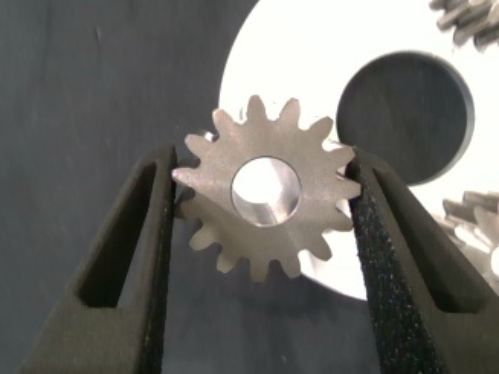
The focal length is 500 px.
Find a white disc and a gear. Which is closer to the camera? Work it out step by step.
White disc: at (344, 14), depth ≈ 18.1 cm
Gear: at (272, 229), depth ≈ 11.0 cm
Depths: 11.0 < 18.1
Closer to the camera: gear
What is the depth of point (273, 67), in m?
0.185
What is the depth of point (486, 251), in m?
0.159
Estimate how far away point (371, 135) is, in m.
0.189
